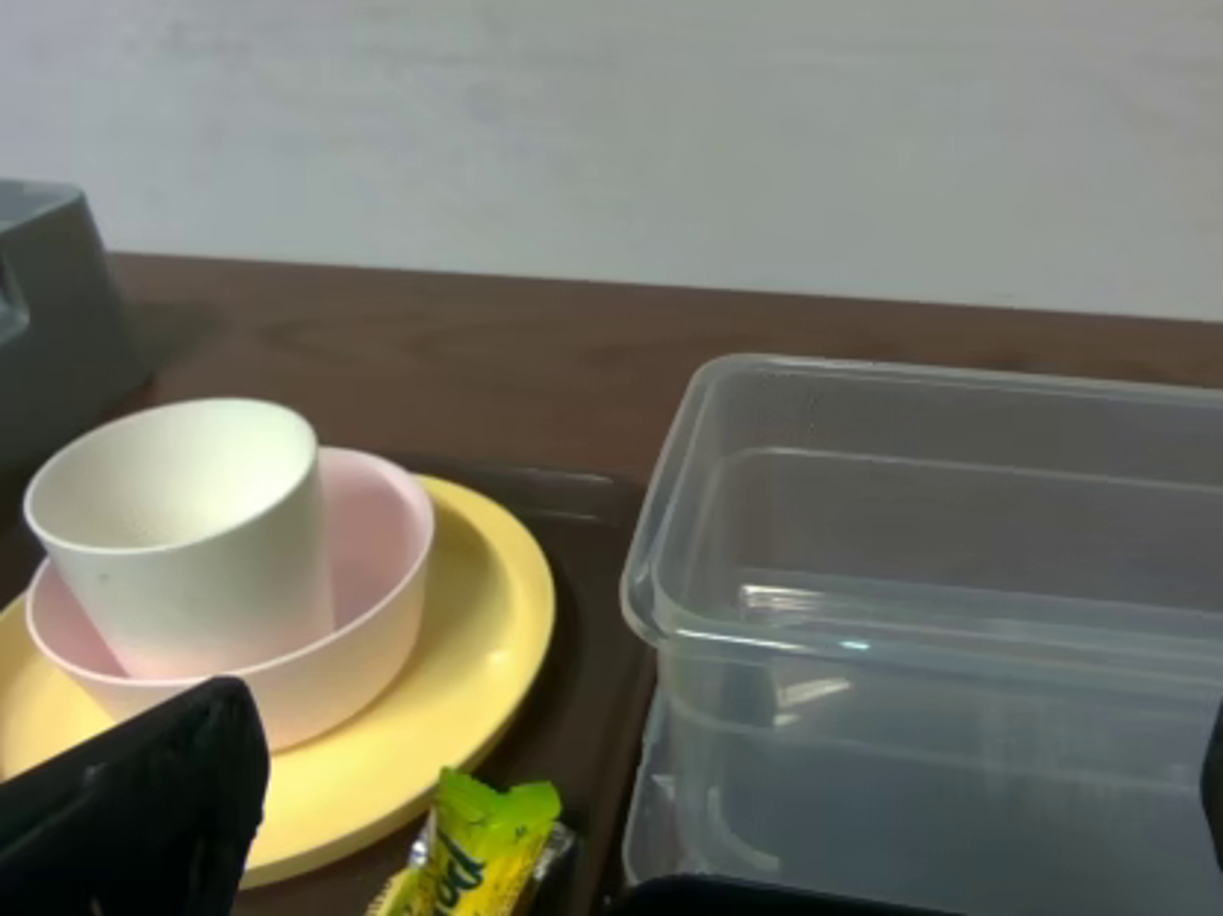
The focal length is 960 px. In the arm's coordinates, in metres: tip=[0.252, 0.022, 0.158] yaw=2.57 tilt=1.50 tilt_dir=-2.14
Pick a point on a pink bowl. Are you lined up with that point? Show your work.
Pink bowl: at (313, 684)
Spot straight below the gripper: below the picture
Offset right in the picture ≈ -0.124 m
Offset up in the picture ≈ 0.140 m
Picture right, in the arm's axes = (cos(yaw), sin(yaw)) = (cos(2.57), sin(2.57)) = (-0.841, 0.541)
Picture up, in the arm's axes = (-sin(yaw), cos(yaw)) = (-0.541, -0.841)
Move = offset right × picture right + offset up × picture up = -0.124 × (-0.841, 0.541) + 0.140 × (-0.541, -0.841) = (0.029, -0.185) m
Goal = tip + move = (0.252, 0.022) + (0.029, -0.185) = (0.281, -0.163) m
Distance to move = √(0.029² + (-0.185)²) = 0.187 m
Lined up (within 0.02 m)? 0.187 ≥ 0.02, so no
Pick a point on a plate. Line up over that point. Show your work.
Plate: at (355, 779)
Spot straight below the gripper: below the picture
Offset right in the picture ≈ -0.114 m
Offset up in the picture ≈ 0.129 m
Picture right, in the arm's axes = (cos(yaw), sin(yaw)) = (cos(2.57), sin(2.57)) = (-0.841, 0.541)
Picture up, in the arm's axes = (-sin(yaw), cos(yaw)) = (-0.541, -0.841)
Move = offset right × picture right + offset up × picture up = -0.114 × (-0.841, 0.541) + 0.129 × (-0.541, -0.841) = (0.026, -0.170) m
Goal = tip + move = (0.252, 0.022) + (0.026, -0.170) = (0.278, -0.148) m
Distance to move = √(0.026² + (-0.170)²) = 0.172 m
Lined up already (within 0.02 m)? 0.172 ≥ 0.02, so no
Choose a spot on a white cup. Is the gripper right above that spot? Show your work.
White cup: at (172, 508)
Spot straight below the gripper: below the picture
Offset right in the picture ≈ -0.171 m
Offset up in the picture ≈ 0.174 m
Picture right, in the arm's axes = (cos(yaw), sin(yaw)) = (cos(2.57), sin(2.57)) = (-0.841, 0.541)
Picture up, in the arm's axes = (-sin(yaw), cos(yaw)) = (-0.541, -0.841)
Move = offset right × picture right + offset up × picture up = -0.171 × (-0.841, 0.541) + 0.174 × (-0.541, -0.841) = (0.050, -0.239) m
Goal = tip + move = (0.252, 0.022) + (0.050, -0.239) = (0.302, -0.217) m
Distance to move = √(0.050² + (-0.239)²) = 0.244 m
Lined up (within 0.02 m)? 0.244 ≥ 0.02, so no
